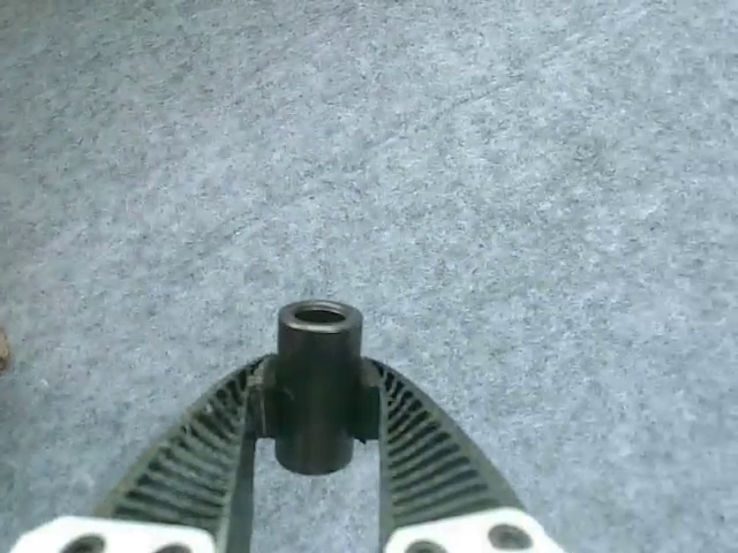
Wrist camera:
How far back from the lens is the sleeve at (321, 386)?
11.0 centimetres.

Say the depth of the spot at pixel (661, 398).
16.1 centimetres.

What's the depth to the spot at pixel (370, 91)?
23.5 centimetres.

From the viewpoint of this shot, is the spot at pixel (633, 486) under 20 centimetres away?
Yes.

Is it more than 40 centimetres from the camera to the spot at pixel (524, 283)?
No.

i need the depth for the spot at pixel (201, 219)
21.9 centimetres.

